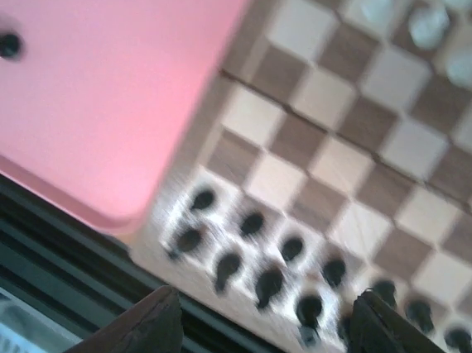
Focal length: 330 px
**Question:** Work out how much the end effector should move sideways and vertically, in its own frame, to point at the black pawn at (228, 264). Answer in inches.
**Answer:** 1.1 in to the left, 2.6 in down

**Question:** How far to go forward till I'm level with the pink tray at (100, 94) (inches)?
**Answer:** Approx. 6.7 in

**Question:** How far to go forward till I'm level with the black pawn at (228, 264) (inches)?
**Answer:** Approx. 4.1 in

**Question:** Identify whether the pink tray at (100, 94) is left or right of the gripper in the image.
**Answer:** Left

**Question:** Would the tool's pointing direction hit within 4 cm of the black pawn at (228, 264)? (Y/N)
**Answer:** N

